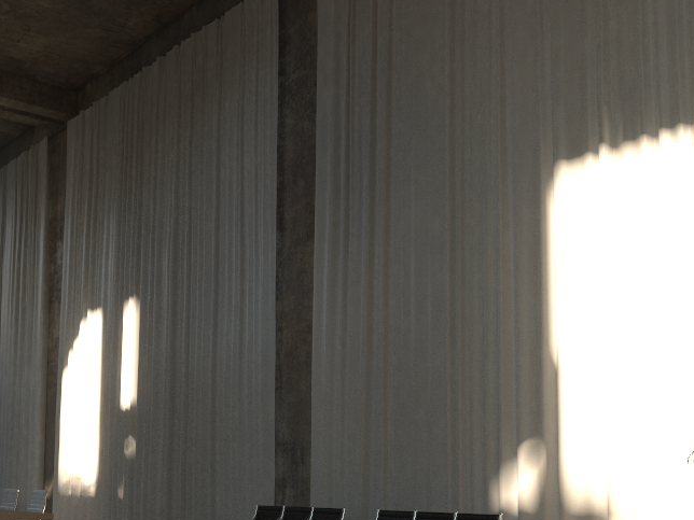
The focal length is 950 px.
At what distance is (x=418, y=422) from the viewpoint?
432 inches

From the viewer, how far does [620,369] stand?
901cm

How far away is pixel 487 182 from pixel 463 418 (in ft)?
8.68

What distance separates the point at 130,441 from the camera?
16469 millimetres

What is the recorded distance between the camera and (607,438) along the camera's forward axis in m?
8.86

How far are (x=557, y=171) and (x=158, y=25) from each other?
33.7ft

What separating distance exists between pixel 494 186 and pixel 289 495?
531 centimetres

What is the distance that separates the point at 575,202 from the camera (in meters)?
9.75

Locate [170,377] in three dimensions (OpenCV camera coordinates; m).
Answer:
(-2.93, 1.95, 15.66)

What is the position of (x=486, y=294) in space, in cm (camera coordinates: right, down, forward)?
(154, 38, 1045)

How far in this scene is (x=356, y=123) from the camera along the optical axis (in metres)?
12.8

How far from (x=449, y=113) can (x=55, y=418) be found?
12.1 metres

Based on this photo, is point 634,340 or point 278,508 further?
point 278,508

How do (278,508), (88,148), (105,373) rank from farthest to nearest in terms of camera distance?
(88,148) > (105,373) > (278,508)

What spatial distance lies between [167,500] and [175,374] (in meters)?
2.08

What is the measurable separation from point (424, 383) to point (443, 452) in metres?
0.87

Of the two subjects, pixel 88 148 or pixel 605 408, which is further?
pixel 88 148

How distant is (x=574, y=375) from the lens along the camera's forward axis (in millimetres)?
9385

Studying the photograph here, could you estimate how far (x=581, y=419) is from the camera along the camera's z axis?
9.23 m

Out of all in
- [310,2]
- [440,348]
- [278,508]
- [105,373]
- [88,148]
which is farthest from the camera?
[88,148]

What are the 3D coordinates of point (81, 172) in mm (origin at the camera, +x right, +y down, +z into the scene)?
(-5387, -1738, 19671)

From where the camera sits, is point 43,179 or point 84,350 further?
point 43,179

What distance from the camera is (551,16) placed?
10367mm
